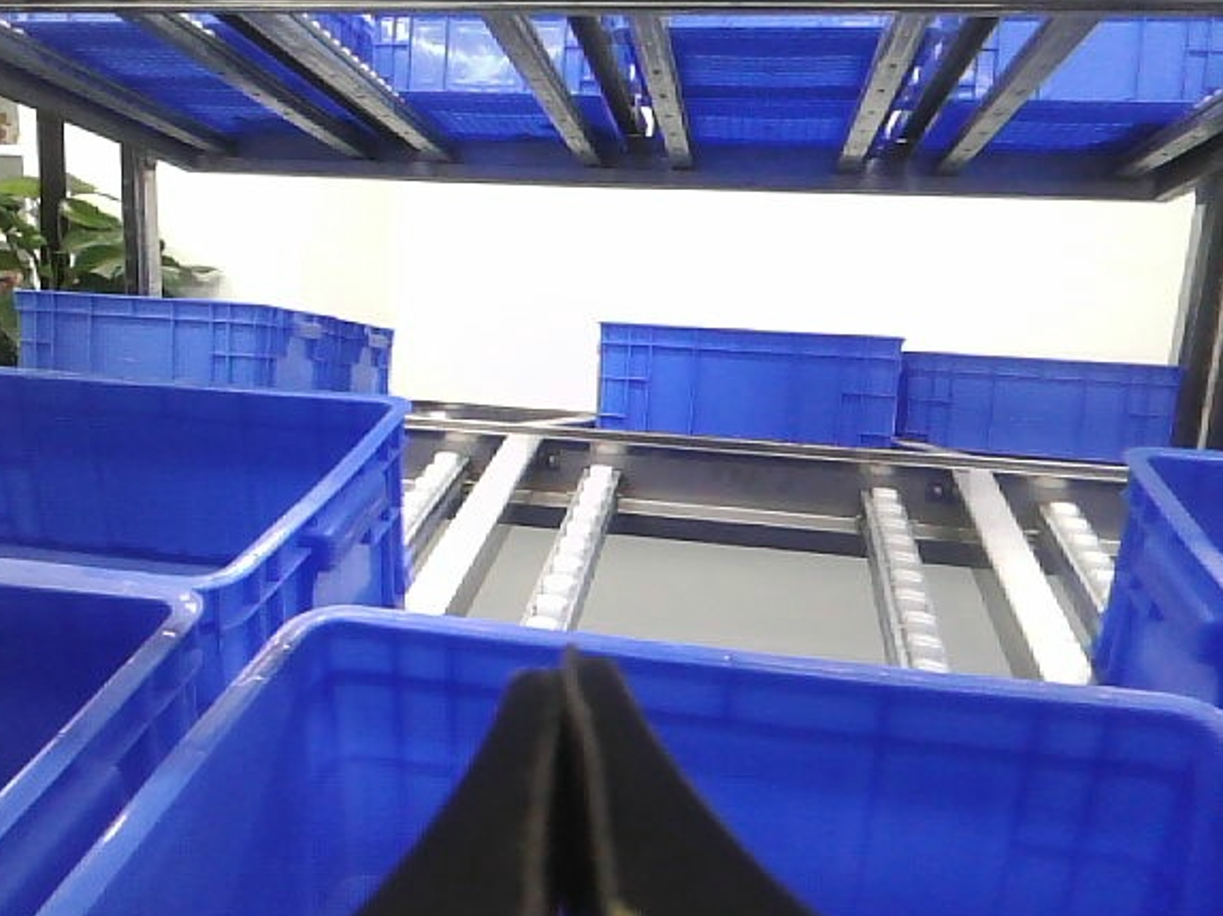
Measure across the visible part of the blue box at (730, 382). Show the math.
Actual size ≈ 41.7 cm
Opposite edges: (598, 375), (896, 393)
Apparent size = √((896 - 598)² + (393 - 375)²) = 299 px
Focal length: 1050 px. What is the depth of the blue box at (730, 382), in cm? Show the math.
Distance from the camera = focal length × actual size / apparent size = 1050 × 41.7 / 299 = 146.4 cm
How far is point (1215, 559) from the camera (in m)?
0.59
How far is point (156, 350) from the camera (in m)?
1.68
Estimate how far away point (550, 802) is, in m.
0.09
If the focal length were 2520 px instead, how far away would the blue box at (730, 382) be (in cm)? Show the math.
Distance from the camera = focal length × actual size / apparent size = 2520 × 41.7 / 299 = 351.5 cm
